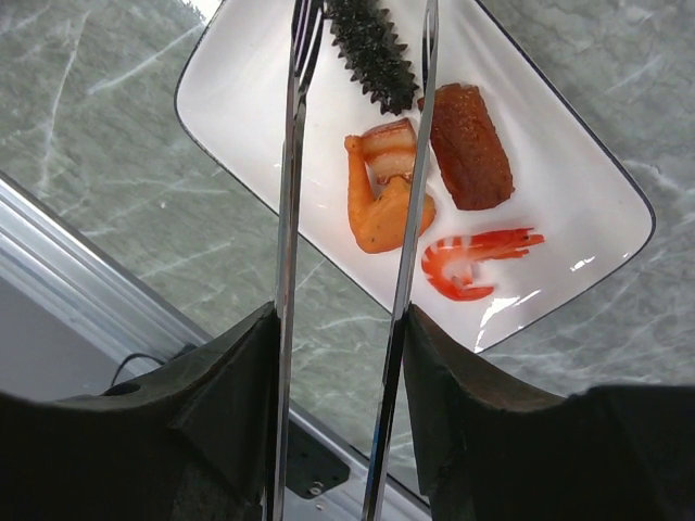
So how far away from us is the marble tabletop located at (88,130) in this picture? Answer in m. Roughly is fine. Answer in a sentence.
Measured from the camera, the marble tabletop located at (88,130) is 0.29 m away.
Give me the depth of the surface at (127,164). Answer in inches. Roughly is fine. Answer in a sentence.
The surface at (127,164) appears at a camera distance of 12 in.
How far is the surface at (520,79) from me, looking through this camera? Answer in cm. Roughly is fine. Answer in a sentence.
Along the camera's viewing axis, the surface at (520,79) is 21 cm out.
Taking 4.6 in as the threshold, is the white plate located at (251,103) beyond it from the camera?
yes
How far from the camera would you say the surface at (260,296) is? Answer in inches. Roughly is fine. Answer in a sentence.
Relative to the camera, the surface at (260,296) sits at a depth of 13 in.
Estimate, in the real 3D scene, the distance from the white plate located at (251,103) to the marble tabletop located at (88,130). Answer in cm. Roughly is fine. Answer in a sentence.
The segment joining the white plate located at (251,103) and the marble tabletop located at (88,130) has a length of 13 cm.
